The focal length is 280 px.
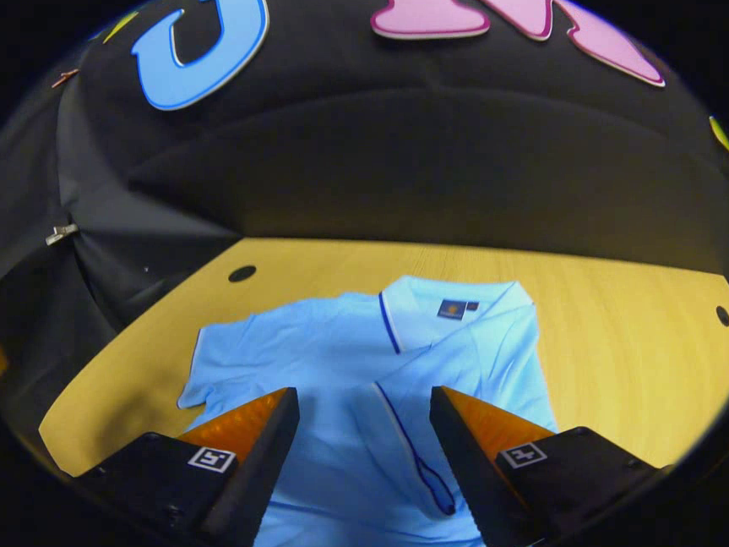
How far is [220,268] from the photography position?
459 mm

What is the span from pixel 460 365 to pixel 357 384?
0.284 ft

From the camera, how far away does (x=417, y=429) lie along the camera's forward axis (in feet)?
0.525

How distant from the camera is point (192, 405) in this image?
0.192m

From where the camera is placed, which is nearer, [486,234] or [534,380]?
[534,380]

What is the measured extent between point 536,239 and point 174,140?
602 millimetres

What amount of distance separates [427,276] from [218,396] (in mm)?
277

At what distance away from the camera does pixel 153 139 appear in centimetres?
32.3

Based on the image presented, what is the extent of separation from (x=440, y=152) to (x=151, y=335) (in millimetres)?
491

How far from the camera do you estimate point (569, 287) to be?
0.257 metres

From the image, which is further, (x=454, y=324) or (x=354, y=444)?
(x=454, y=324)

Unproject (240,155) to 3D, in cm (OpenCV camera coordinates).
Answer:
(-19.5, -21.1, 35.7)

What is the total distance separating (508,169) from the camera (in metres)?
0.259

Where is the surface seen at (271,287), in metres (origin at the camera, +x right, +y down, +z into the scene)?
(-0.132, 0.022, 0.367)

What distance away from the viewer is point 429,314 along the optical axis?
0.268 m

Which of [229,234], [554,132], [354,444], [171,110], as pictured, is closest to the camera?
[354,444]

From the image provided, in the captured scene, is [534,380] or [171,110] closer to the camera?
[534,380]

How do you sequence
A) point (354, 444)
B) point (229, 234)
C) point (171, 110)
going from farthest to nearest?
point (229, 234) → point (171, 110) → point (354, 444)

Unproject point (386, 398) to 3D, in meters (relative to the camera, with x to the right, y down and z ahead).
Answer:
(0.017, 0.109, 0.186)

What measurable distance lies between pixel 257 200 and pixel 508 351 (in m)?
0.447

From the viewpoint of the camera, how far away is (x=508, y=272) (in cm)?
30.6

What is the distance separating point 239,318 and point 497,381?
11.81 inches

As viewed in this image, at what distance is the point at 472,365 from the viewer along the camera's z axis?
197 millimetres
